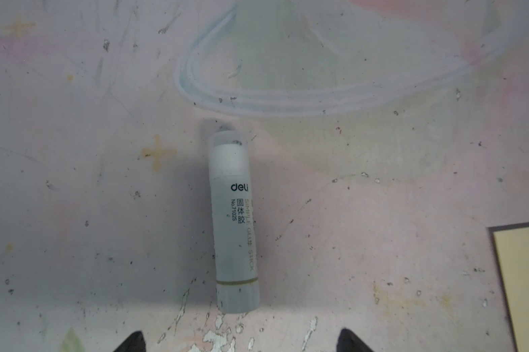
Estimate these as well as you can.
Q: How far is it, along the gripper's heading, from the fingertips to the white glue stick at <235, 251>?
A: 4.2 cm.
